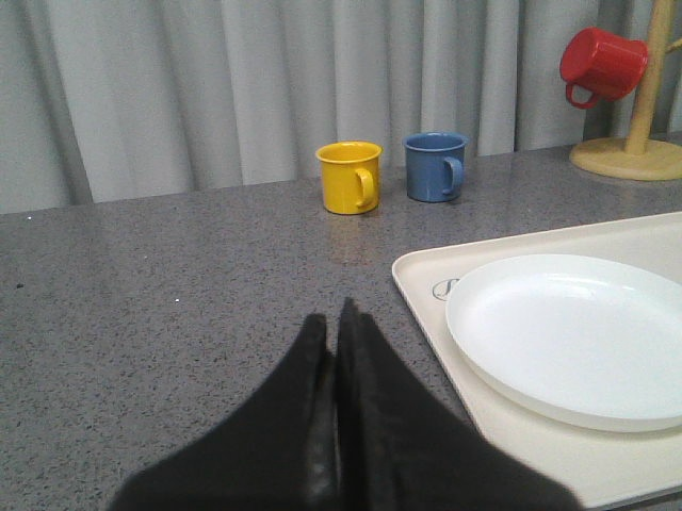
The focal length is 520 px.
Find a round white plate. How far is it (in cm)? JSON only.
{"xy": [573, 335], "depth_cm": 38.0}
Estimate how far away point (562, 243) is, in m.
0.511
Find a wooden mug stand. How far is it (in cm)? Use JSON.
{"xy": [640, 159], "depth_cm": 68.8}
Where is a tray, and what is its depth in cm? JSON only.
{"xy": [612, 468], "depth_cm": 28.0}
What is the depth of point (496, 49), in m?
0.721
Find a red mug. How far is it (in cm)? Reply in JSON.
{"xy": [604, 63], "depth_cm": 61.3}
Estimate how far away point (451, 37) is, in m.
0.699
